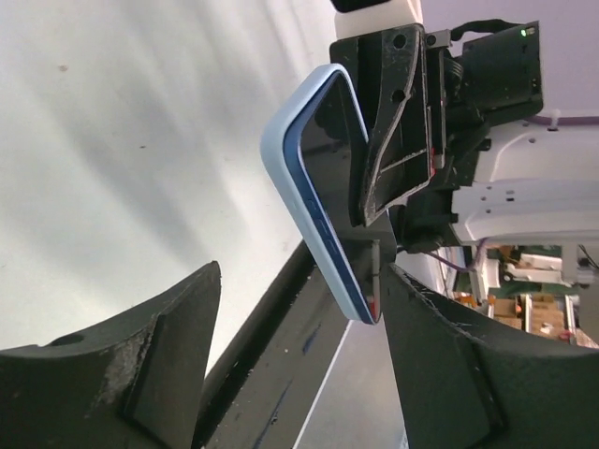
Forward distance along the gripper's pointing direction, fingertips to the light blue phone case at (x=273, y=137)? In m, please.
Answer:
approximately 0.044 metres
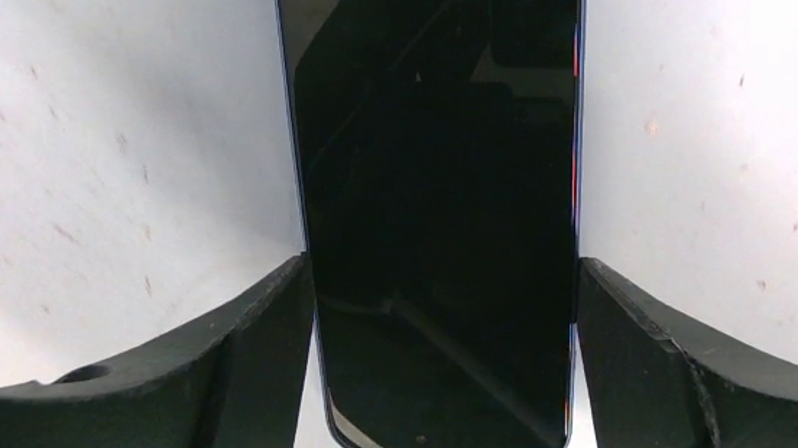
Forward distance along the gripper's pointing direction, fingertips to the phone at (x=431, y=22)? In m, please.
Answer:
approximately 0.035 metres
